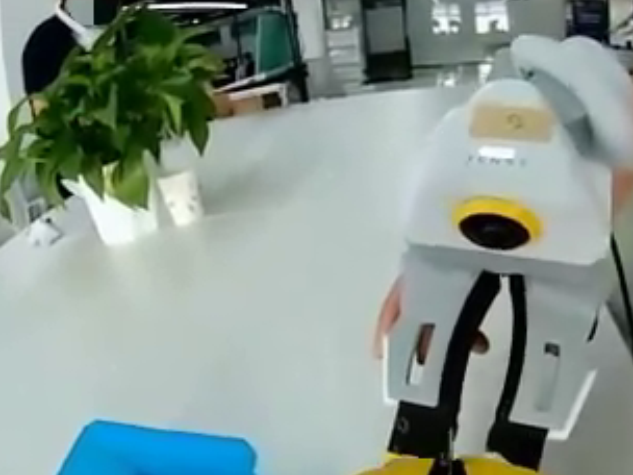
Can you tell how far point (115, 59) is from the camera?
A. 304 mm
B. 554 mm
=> B
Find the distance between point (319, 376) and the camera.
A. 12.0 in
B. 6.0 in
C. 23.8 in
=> A
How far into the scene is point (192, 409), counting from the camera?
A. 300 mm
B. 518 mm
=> A
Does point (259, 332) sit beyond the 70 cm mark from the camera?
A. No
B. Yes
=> A
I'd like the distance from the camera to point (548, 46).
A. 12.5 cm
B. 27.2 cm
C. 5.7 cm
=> A
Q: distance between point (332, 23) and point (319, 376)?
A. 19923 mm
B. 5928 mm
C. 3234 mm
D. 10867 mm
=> B
